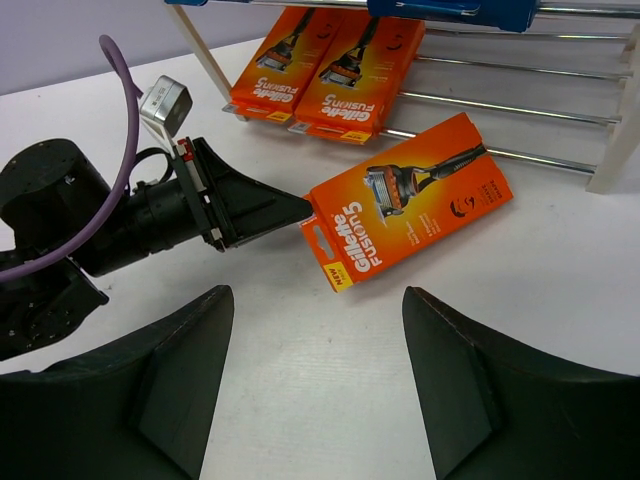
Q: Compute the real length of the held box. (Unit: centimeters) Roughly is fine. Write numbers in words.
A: twenty centimetres
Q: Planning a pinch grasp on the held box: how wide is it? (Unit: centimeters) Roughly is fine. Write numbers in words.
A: ten centimetres
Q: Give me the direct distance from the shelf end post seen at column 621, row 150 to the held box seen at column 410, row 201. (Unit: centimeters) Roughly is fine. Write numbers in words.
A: eighteen centimetres
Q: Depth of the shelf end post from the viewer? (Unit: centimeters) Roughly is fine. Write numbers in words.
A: thirty-three centimetres
